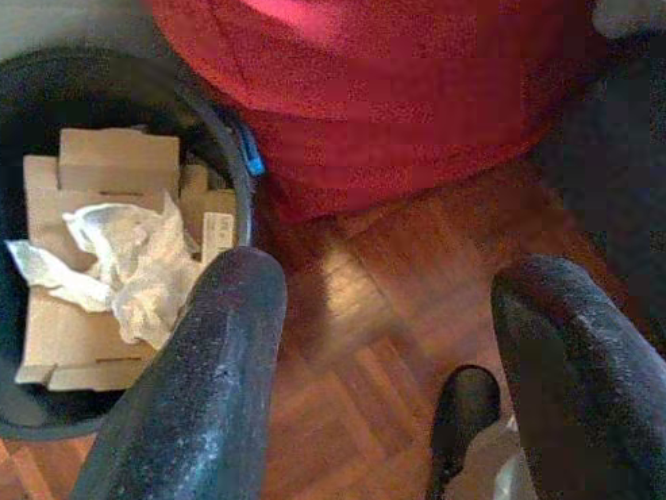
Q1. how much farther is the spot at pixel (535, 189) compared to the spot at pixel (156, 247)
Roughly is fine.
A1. Approximately 13 centimeters.

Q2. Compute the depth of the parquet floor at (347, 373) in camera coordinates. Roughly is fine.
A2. I'd estimate 65 centimeters.

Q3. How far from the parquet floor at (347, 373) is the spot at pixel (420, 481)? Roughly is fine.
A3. roughly 15 centimeters

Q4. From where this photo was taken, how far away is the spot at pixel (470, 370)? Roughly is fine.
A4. Roughly 63 centimeters from the viewpoint.

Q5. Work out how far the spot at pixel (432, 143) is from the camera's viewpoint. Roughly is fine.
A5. 54 centimeters.

